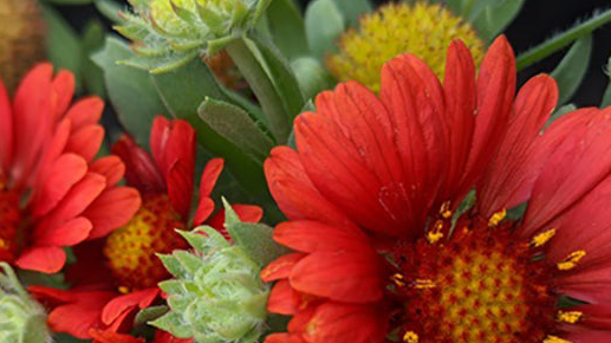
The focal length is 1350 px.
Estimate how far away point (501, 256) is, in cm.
19.9
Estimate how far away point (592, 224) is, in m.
0.19
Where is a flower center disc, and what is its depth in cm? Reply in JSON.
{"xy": [475, 303], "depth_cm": 19.5}
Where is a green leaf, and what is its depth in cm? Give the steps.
Pixel: (186, 108)
Edge pixels: (173, 70), (264, 196)
Apparent size = √((264 - 173)² + (196 - 70)²) = 155 px
Actual size ≈ 2.5 cm
Depth = focal length · actual size / apparent size = 1350 · 2.5 / 155 = 21.8 cm
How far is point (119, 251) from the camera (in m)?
0.22
